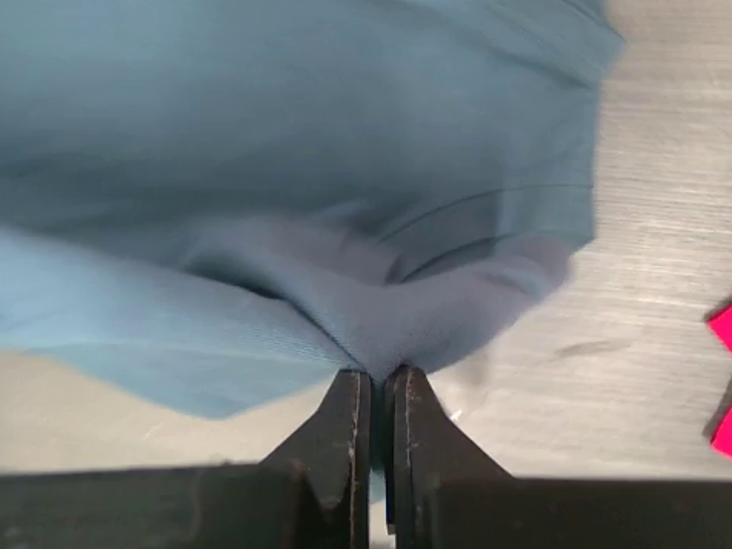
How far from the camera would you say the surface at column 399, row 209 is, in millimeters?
Approx. 321 millimeters.

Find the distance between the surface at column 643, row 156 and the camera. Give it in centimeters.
Approx. 29.2 centimeters.

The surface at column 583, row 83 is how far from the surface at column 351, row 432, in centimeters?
Approx. 24.9 centimeters.

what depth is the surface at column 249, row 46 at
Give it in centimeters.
Approx. 31.9 centimeters.

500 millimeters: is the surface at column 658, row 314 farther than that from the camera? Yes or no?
No.

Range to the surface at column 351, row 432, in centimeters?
Approx. 9.4 centimeters.

